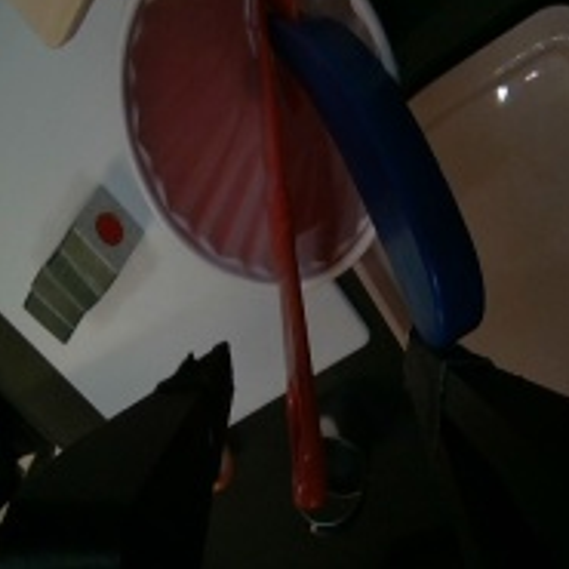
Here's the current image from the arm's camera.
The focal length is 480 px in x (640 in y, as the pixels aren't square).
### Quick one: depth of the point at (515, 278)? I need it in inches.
Roughly 11.5 in.

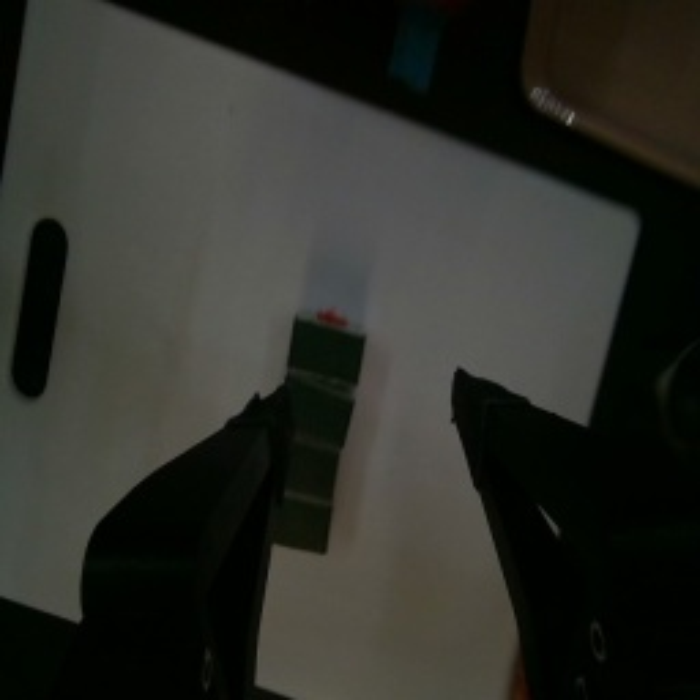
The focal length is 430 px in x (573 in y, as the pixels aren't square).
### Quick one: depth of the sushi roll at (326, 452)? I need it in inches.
Roughly 10.7 in.

